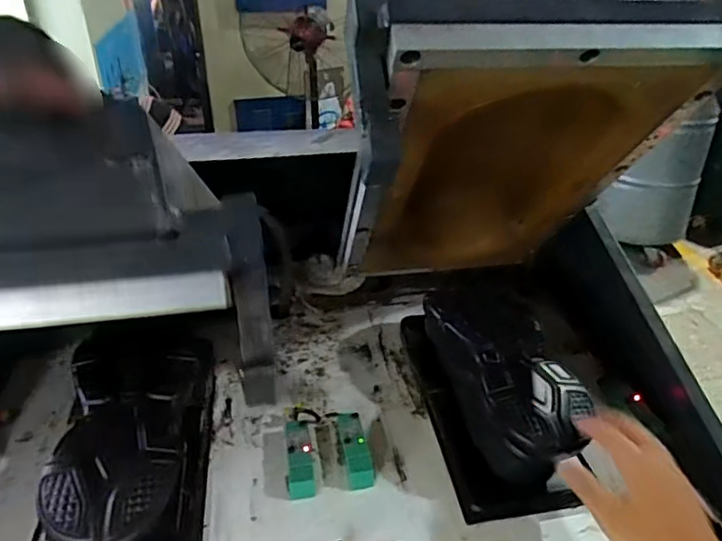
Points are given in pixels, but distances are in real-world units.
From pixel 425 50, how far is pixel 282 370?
504 millimetres

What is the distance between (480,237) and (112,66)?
200.2cm

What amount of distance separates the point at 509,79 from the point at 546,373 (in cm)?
31.6

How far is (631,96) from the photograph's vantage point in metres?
0.47

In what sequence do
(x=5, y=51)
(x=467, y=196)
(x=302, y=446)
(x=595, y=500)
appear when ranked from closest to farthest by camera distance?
(x=595, y=500) → (x=302, y=446) → (x=467, y=196) → (x=5, y=51)

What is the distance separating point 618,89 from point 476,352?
1.001 ft

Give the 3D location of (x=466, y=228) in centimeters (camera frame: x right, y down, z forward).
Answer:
(16.1, -6.3, 86.4)

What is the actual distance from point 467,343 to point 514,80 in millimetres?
309

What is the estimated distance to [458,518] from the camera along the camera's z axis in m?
0.56

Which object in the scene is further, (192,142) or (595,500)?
(192,142)

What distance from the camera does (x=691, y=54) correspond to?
0.42m

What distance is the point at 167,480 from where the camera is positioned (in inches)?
20.04

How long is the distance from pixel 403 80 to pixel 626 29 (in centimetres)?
15.5

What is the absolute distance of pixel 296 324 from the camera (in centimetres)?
86.3

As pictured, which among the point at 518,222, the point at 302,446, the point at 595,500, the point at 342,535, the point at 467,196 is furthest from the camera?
the point at 467,196

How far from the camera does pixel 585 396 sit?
552 mm

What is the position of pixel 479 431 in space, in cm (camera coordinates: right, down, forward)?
(12.6, 17.0, 60.2)

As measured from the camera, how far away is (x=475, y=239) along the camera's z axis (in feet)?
2.86

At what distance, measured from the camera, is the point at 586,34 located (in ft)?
1.25

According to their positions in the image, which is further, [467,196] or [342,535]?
[467,196]

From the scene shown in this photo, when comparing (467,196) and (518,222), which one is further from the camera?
(467,196)

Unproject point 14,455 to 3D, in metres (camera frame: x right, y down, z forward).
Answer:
(-0.377, 0.202, 0.654)

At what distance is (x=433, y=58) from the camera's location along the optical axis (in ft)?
1.27
